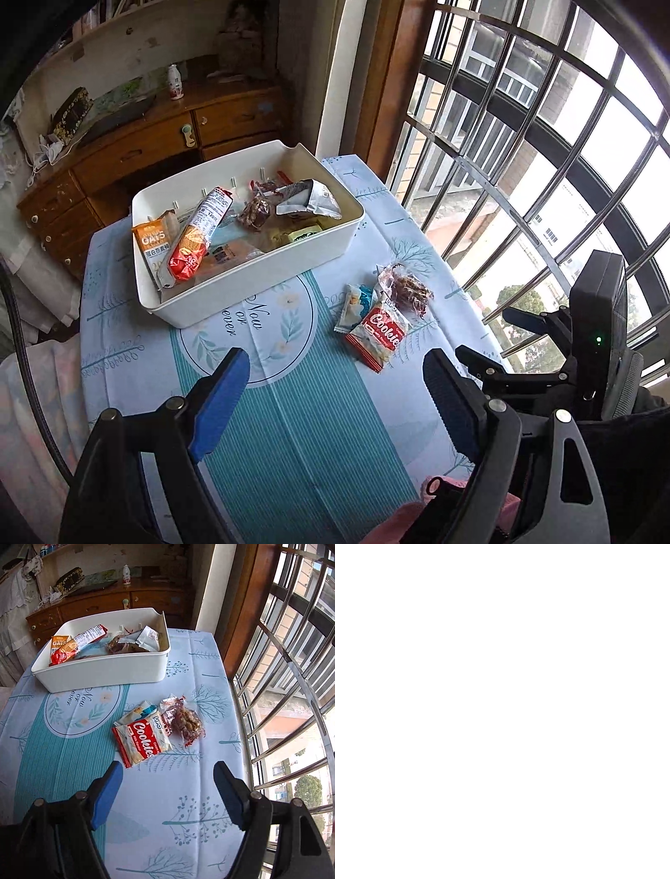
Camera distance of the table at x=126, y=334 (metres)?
0.296
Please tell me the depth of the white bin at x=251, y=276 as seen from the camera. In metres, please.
0.309
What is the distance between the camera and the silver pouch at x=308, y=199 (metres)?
0.346
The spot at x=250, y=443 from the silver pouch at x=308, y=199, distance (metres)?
0.331
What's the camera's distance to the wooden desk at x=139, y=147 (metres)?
0.583
